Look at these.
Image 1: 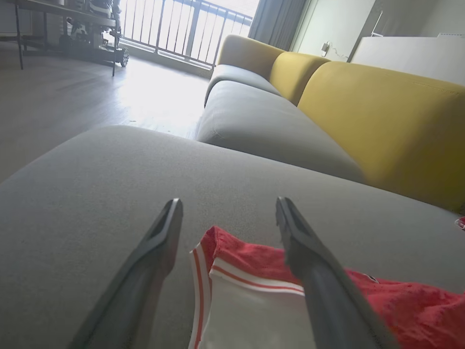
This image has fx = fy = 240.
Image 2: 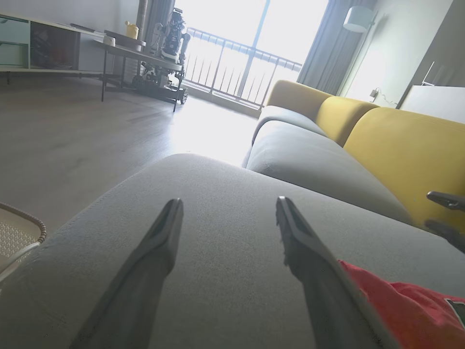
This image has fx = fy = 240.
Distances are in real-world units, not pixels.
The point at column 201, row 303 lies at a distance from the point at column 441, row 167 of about 0.91 m.
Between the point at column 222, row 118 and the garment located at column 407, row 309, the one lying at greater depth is the point at column 222, row 118.
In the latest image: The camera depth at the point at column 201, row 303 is 0.25 m.
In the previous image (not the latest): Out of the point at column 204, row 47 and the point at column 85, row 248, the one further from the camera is the point at column 204, row 47.
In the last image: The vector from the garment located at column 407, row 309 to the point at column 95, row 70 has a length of 2.66 m.
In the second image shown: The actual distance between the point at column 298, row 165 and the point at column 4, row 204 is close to 0.82 m.
